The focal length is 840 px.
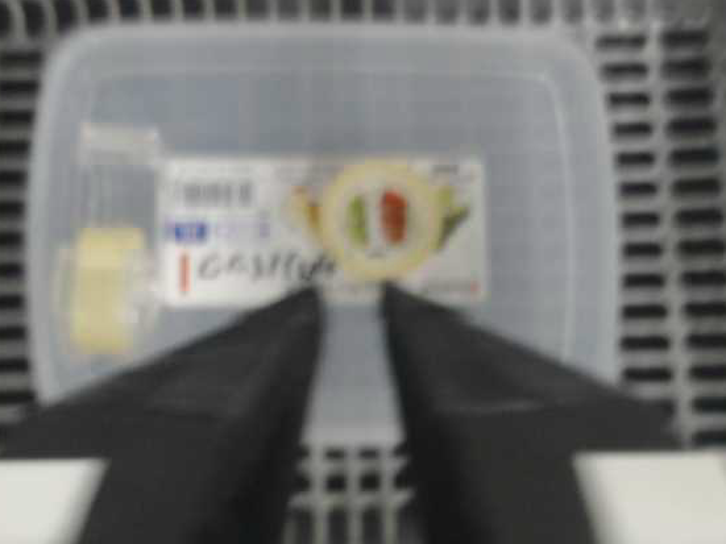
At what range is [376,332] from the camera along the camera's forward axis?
293 millimetres

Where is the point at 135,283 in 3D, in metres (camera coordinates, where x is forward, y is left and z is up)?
(0.263, 0.071, -0.004)

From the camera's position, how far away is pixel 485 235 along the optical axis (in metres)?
0.297

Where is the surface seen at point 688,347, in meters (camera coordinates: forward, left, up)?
(0.372, -0.145, -0.034)

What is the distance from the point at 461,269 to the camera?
0.295m

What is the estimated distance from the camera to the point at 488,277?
0.295m

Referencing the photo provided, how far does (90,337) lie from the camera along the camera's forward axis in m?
0.249

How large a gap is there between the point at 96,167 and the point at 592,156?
0.171 m

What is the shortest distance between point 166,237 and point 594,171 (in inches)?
6.06

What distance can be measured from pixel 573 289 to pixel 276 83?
0.130m

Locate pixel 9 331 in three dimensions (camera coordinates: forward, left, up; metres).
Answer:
(0.369, 0.155, -0.026)

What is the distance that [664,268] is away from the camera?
14.62 inches

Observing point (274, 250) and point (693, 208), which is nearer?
point (274, 250)

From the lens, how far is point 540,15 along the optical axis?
0.391 metres

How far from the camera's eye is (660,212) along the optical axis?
375 millimetres

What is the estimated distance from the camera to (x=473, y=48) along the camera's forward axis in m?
0.306

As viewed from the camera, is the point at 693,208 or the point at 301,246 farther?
the point at 693,208

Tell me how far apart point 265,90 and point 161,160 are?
4.5 centimetres

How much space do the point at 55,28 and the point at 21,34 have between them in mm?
15

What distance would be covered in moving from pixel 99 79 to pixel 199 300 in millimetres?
89

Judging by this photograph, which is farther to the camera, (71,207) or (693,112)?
(693,112)
